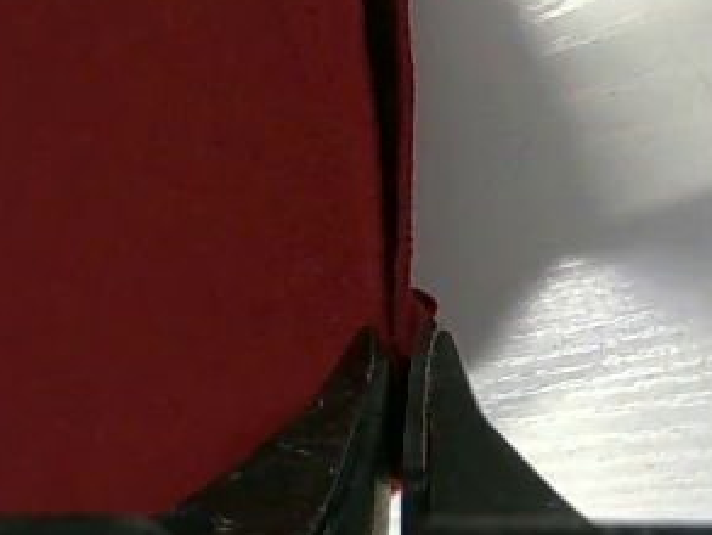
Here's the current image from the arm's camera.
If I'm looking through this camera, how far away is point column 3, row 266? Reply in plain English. Estimated at 21.5cm.
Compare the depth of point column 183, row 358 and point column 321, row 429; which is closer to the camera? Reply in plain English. The nearer one is point column 321, row 429.
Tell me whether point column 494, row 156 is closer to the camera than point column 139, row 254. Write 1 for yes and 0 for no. 1
